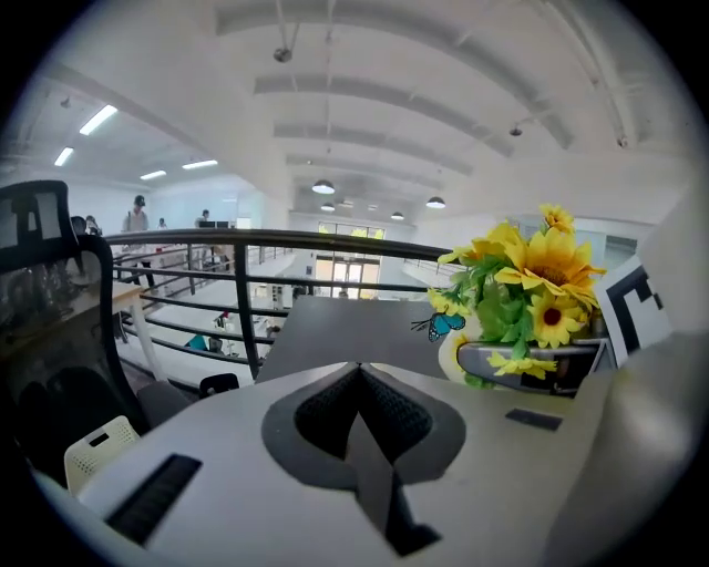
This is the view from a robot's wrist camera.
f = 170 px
[request] Camera distance of point <424, 163>? Tell me briefly.
[reply] Measured from the camera, point <424, 163> is 13.8 ft away.
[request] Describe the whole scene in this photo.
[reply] A wide-angle view from an upper level looks over a metal railing into a large, bright white interior with hanging lamps and a few people in the background. Artificial-looking flowers and a butterfly decoration stand on the right, while a dark mesh-backed chair is on the left. Part of the gripper fills the bottom of the view.
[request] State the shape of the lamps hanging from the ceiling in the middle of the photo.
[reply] Dome-shaped
[request] does point <452, 166> sit closer to the lens than the black railing at <244, 239> does
True or false?
[reply] false
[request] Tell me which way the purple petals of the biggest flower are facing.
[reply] Its petals are yellow, not purple; it faces the camera.
[request] how far between point <263, 177> and the black railing at <244, 239>
Answer in a sentence.
[reply] Measured point to point, point <263, 177> and the black railing at <244, 239> are 14.1 ft apart.
